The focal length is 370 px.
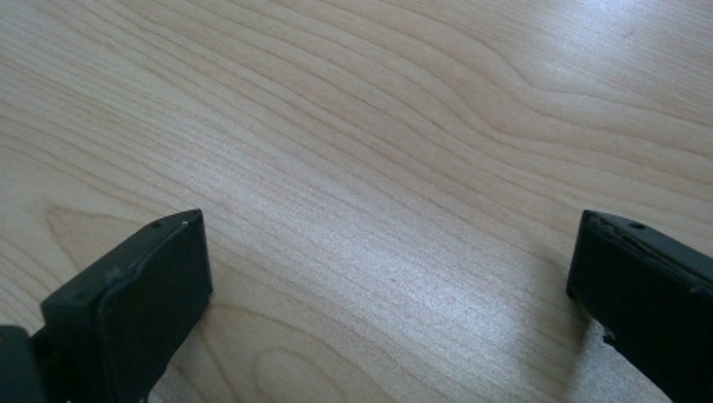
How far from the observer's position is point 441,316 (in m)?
0.093

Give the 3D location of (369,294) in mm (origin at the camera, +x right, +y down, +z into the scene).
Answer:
(3, 24, 95)

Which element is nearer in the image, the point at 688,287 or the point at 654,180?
the point at 688,287

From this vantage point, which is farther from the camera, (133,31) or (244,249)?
(133,31)

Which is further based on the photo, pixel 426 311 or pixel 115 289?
pixel 426 311

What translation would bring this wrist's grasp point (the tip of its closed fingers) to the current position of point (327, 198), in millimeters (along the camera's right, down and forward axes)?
(-17, -7, -5)

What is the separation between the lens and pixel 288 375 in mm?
87

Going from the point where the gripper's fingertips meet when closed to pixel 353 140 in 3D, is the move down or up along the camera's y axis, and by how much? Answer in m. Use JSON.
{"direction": "up", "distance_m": 0.026}

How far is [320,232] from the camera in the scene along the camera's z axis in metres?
0.103

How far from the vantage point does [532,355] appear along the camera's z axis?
8.9cm

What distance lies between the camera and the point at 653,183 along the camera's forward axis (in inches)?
4.32

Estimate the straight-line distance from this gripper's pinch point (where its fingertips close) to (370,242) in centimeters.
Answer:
1.3

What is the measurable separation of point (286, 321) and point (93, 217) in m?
0.065

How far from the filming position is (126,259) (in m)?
0.062

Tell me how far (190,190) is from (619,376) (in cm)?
12.3

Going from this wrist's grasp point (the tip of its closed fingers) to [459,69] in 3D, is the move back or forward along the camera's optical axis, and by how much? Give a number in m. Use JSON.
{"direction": "forward", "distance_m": 0.018}

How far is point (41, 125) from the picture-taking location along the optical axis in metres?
0.120

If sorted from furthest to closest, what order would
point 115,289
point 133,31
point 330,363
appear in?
point 133,31
point 330,363
point 115,289

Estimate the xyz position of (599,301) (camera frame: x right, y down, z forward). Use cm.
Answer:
(5.1, 2.1, 7.6)

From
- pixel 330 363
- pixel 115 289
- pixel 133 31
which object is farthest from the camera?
pixel 133 31

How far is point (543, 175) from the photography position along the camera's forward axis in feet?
0.364

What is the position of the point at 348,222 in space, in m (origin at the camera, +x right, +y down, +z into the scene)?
(-0.002, 0.006, 0.105)

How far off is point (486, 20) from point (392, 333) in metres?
0.122

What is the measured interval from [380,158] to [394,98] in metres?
0.025

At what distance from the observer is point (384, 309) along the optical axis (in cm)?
9.4

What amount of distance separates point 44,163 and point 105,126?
2.1 cm
